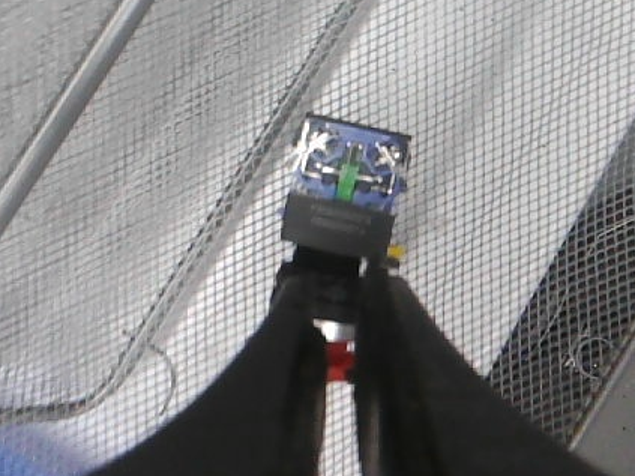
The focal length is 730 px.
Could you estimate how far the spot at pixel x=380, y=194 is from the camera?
About 21.1 cm.
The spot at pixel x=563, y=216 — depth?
32.0 cm from the camera.
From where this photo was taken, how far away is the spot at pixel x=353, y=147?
Somewhere near 20.9 cm.
